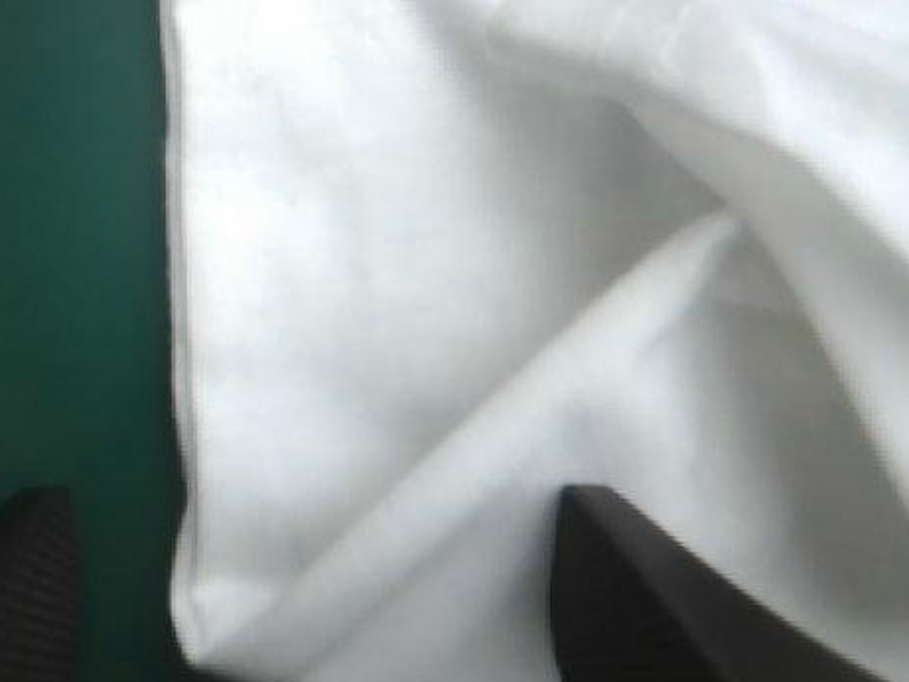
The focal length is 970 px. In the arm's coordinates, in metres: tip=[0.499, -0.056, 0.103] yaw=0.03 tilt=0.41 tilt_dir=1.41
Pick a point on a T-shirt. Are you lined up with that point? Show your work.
T-shirt: pixel (480, 269)
Where the gripper would land: (326, 554)
Offset right in the picture ≈ 0.022 m
Offset up in the picture ≈ 0.035 m
Picture right, in the arm's axes = (cos(yaw), sin(yaw)) = (cos(0.03), sin(0.03)) = (1.000, 0.030)
Picture up, in the arm's axes = (-sin(yaw), cos(yaw)) = (-0.030, 1.000)
Move = offset right × picture right + offset up × picture up = 0.022 × (1.000, 0.030) + 0.035 × (-0.030, 1.000) = (0.021, 0.036) m
Goal = tip + move = (0.499, -0.056) + (0.021, 0.036) = (0.520, -0.020) m
Distance to move = √(0.021² + 0.036²) = 0.042 m
Lined up (within 0.02 m)? 0.042 ≥ 0.02, so no
